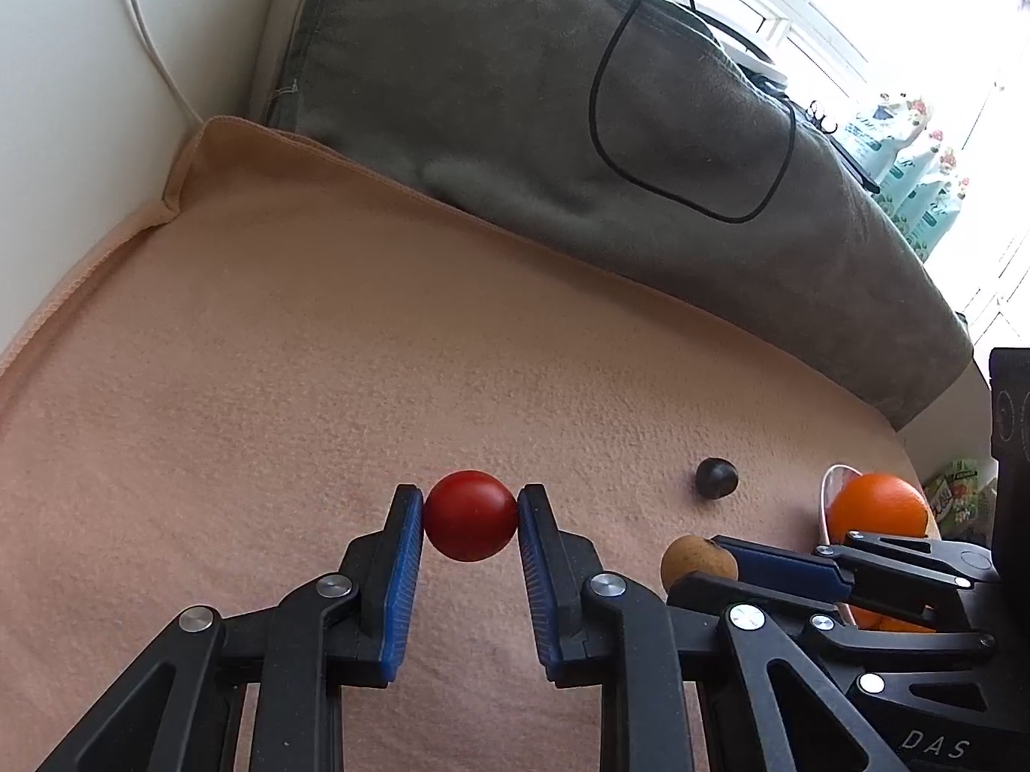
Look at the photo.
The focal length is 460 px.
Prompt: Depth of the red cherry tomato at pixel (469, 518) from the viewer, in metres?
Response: About 0.113 m.

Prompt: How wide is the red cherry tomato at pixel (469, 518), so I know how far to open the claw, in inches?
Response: About 1.0 in.

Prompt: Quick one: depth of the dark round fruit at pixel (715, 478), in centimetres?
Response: About 21.5 cm.

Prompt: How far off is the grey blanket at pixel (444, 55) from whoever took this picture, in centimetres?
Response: About 23.2 cm.

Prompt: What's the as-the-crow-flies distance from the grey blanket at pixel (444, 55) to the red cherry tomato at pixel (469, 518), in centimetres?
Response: About 26.2 cm.

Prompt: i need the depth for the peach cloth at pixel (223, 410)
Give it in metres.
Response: About 0.154 m.

